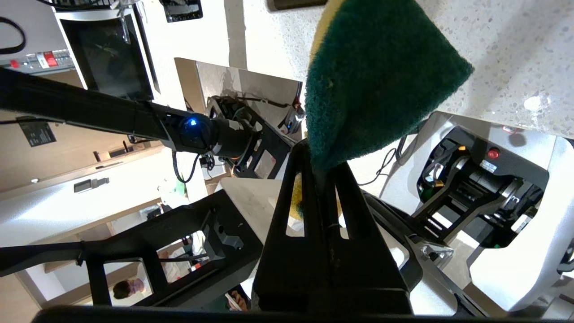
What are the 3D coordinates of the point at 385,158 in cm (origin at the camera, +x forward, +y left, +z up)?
(113.3, -38.4, 1.3)

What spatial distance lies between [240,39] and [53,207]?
328.4 cm

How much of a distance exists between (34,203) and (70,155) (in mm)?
548

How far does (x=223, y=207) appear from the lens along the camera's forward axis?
0.308 m

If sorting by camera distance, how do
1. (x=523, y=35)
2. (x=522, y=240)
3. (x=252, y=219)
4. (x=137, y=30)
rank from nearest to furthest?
(x=523, y=35), (x=252, y=219), (x=522, y=240), (x=137, y=30)

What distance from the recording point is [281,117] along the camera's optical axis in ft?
7.063

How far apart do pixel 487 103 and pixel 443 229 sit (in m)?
0.719

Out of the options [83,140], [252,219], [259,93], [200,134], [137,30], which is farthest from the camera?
[83,140]

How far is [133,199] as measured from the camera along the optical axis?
3232 millimetres

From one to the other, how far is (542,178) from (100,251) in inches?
37.71

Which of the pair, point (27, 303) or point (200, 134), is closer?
point (200, 134)

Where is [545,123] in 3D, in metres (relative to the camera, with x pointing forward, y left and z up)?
(0.209, -0.190, 0.028)

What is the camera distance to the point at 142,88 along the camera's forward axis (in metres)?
1.351

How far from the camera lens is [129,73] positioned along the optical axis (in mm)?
1277

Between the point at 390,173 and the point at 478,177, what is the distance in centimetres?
31.8

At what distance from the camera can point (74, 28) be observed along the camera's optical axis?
3.516 feet

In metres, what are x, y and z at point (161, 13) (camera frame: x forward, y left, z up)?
(0.954, 0.423, 0.495)

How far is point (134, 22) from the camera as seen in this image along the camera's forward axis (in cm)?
116.8

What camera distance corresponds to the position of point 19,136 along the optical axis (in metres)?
2.658

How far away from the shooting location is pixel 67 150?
2907 mm

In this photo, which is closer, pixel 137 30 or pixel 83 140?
pixel 137 30

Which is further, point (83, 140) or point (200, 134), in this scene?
point (83, 140)

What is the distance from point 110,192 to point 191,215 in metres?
3.374
